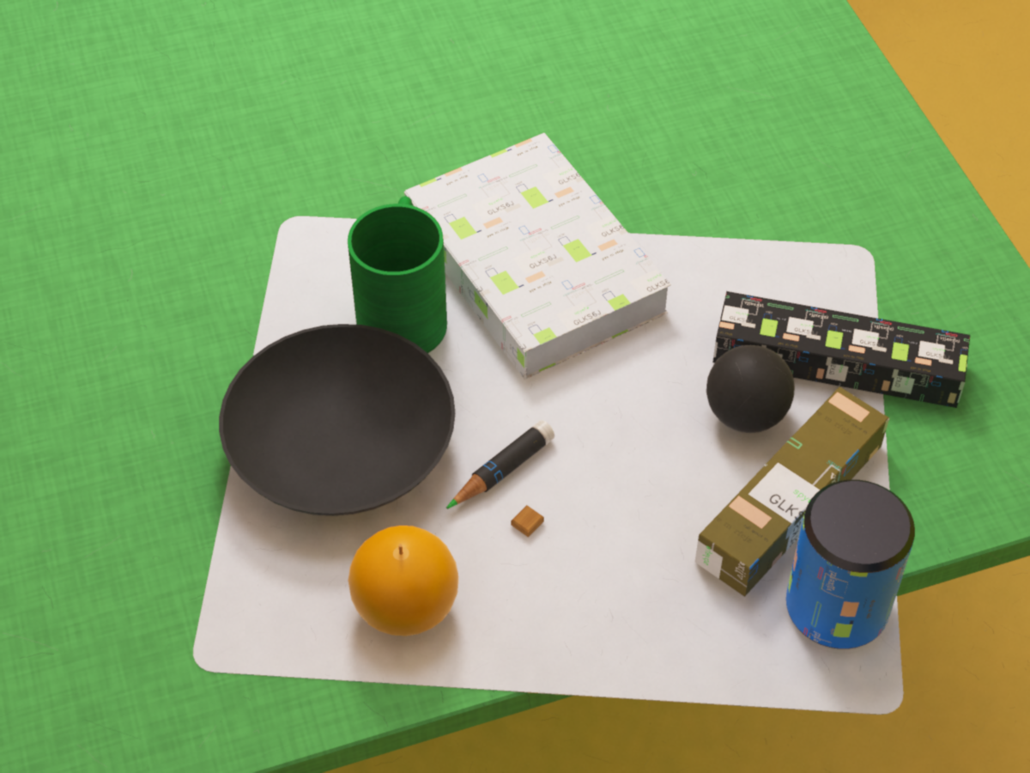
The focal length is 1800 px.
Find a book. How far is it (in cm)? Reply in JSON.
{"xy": [540, 255], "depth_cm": 144.7}
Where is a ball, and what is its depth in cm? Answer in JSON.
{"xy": [750, 388], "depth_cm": 133.4}
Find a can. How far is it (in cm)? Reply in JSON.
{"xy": [849, 563], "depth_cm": 118.4}
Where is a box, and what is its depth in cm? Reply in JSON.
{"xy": [789, 489], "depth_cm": 130.5}
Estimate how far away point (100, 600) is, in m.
1.294
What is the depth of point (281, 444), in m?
1.371
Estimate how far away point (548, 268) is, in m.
1.439
